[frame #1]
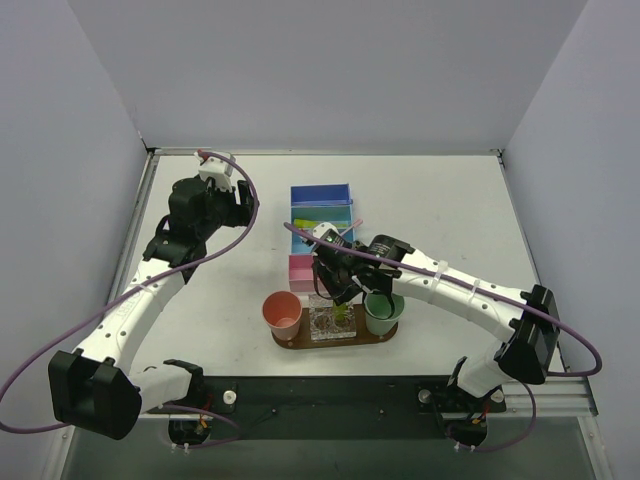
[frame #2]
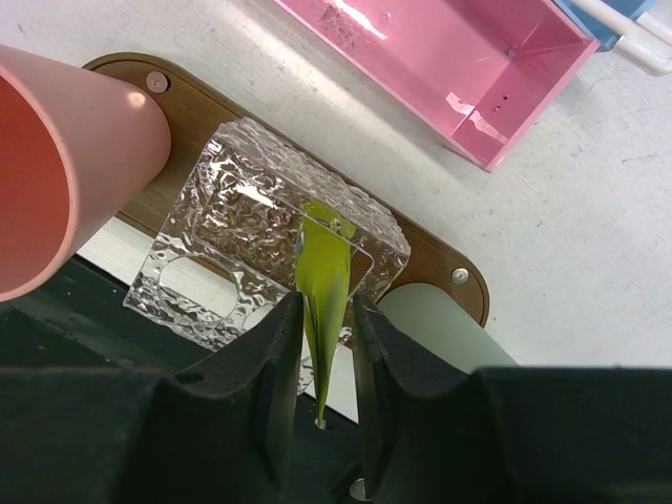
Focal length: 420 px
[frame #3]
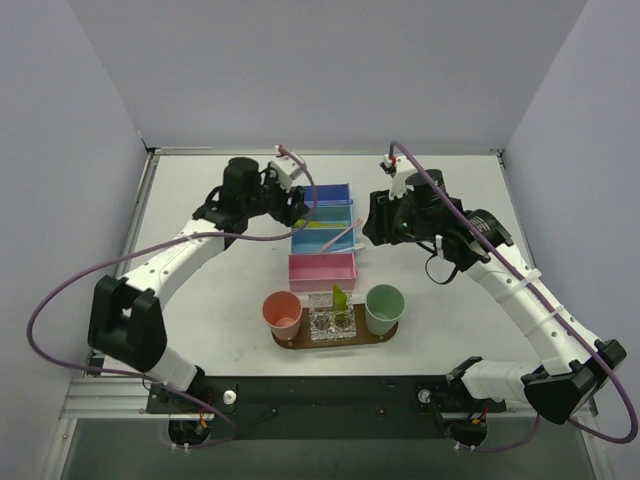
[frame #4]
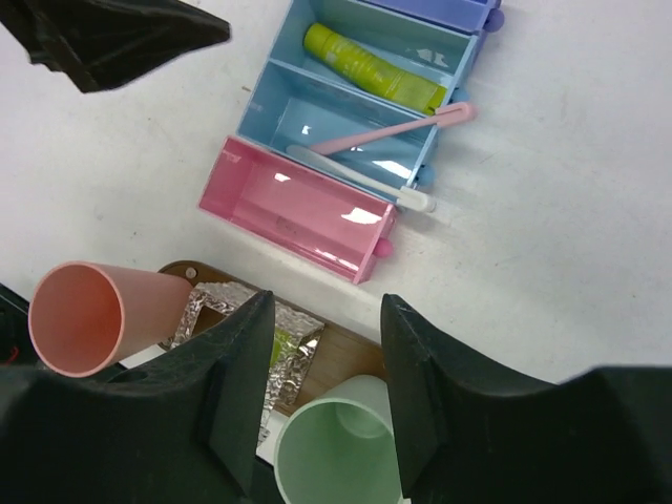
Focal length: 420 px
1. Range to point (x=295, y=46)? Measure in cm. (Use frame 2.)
25.2 centimeters
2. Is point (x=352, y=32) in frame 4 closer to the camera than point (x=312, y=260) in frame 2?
no
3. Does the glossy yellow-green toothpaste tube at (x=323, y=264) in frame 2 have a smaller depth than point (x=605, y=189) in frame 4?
yes
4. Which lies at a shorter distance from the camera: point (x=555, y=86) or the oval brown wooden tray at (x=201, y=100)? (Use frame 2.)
point (x=555, y=86)
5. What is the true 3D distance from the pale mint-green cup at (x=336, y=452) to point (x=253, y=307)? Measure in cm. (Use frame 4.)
26.5 centimeters
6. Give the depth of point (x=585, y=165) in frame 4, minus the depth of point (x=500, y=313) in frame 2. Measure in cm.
5.3 centimeters
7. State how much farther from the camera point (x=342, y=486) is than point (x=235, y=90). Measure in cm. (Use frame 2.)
12.0 centimeters
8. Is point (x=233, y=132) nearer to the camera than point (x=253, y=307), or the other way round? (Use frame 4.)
point (x=253, y=307)
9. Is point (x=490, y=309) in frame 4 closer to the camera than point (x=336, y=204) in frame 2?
no
